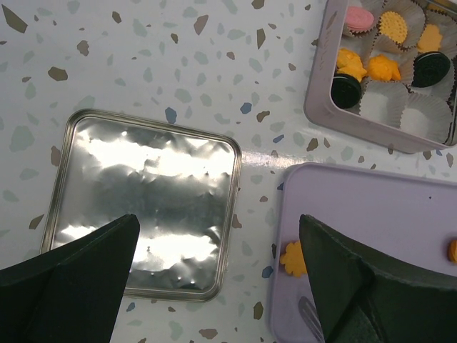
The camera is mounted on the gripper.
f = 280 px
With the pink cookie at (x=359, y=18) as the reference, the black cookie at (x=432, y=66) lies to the right in the picture.
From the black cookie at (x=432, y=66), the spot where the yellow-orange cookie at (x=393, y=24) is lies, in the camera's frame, 4 cm left, 6 cm up and 1 cm forward.
